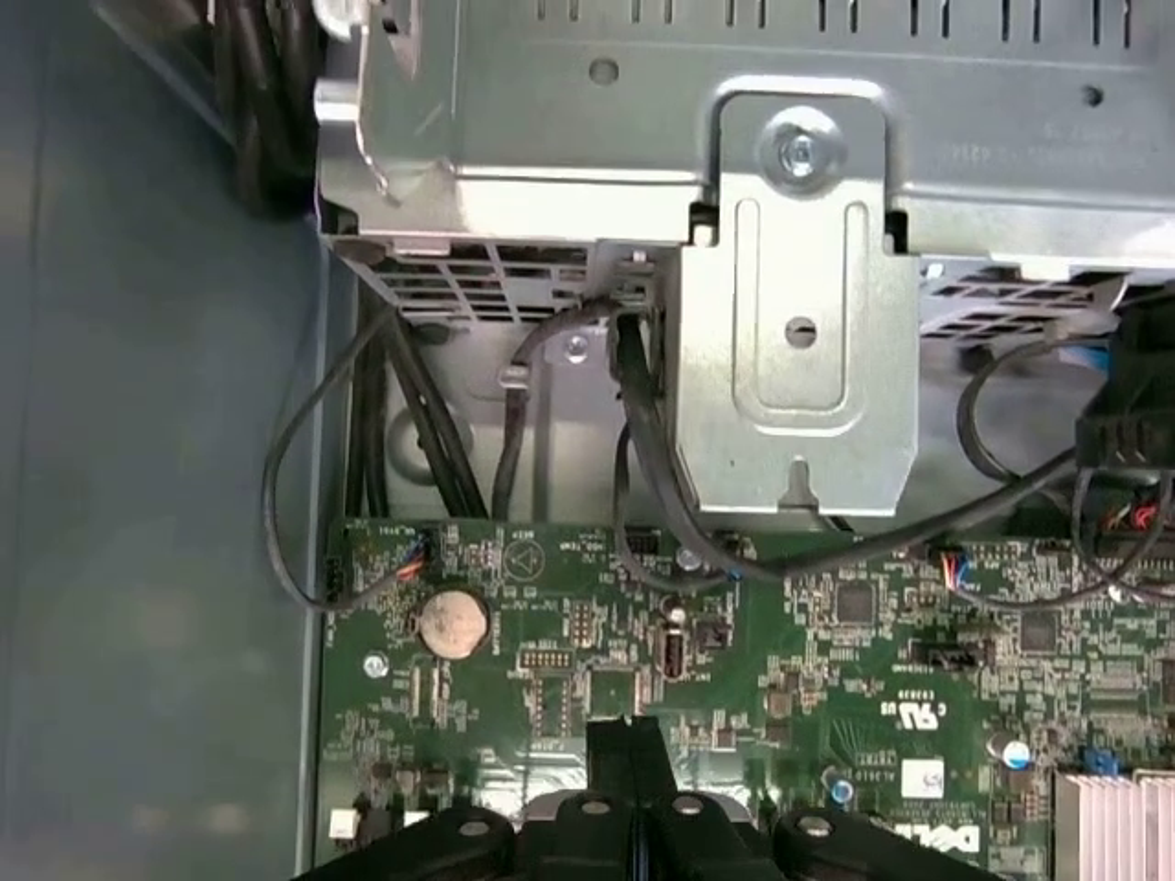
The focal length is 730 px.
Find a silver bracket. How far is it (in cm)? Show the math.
Location: (794, 334)
Opposite edges: (793, 96), (793, 503)
Size in pixels = 503 - 96 = 407 px
Physical size ≈ 8.2 cm
Distance from the camera = focal length · physical size / size in pixels = 730 · 8.2 / 407 = 14.7 cm
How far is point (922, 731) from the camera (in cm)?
22.3
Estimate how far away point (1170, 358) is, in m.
0.163
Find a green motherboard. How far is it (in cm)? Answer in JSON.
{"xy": [858, 678], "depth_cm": 22.3}
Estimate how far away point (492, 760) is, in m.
0.220
